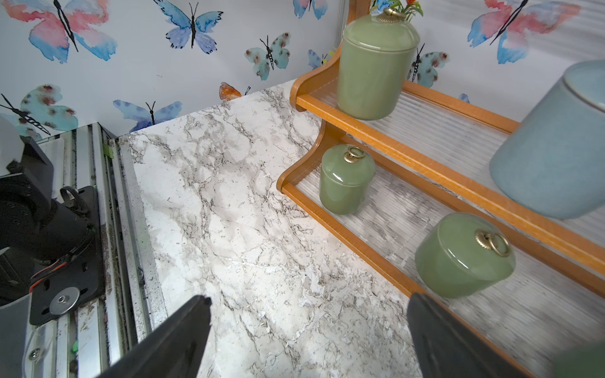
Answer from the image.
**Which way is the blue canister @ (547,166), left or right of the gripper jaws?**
right

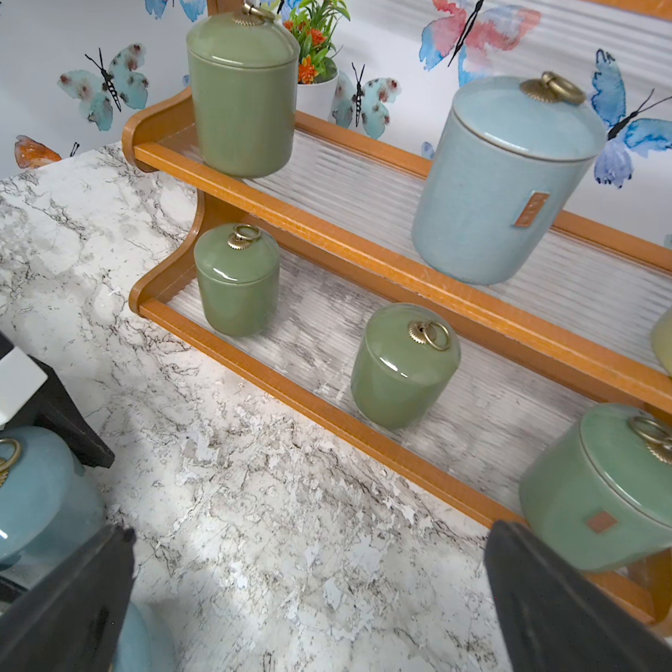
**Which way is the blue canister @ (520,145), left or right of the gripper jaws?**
right

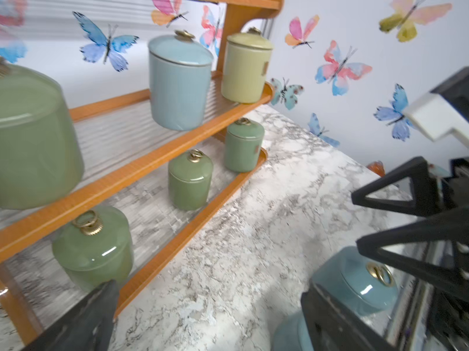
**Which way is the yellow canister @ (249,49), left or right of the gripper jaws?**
right

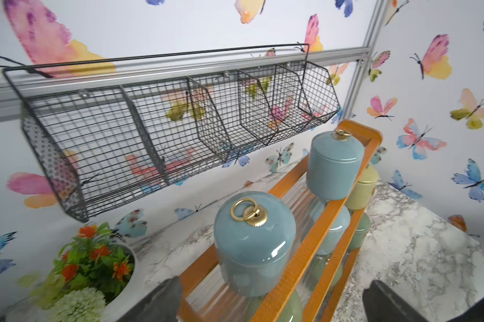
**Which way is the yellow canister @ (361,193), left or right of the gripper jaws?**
right

